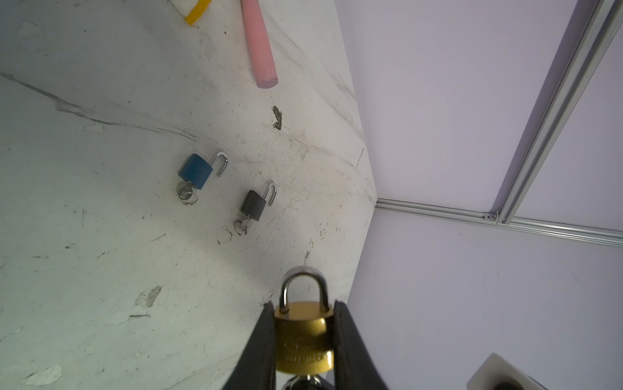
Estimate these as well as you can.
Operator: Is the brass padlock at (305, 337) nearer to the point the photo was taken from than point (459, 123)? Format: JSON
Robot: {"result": true}
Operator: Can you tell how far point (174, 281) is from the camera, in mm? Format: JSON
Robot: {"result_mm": 218}
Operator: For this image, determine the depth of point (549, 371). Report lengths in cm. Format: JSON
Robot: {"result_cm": 50.7}
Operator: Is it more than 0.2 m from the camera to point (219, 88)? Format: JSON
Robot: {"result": true}
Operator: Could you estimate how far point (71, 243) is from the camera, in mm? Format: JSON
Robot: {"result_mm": 154}
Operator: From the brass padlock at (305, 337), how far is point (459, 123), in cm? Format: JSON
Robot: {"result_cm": 61.7}
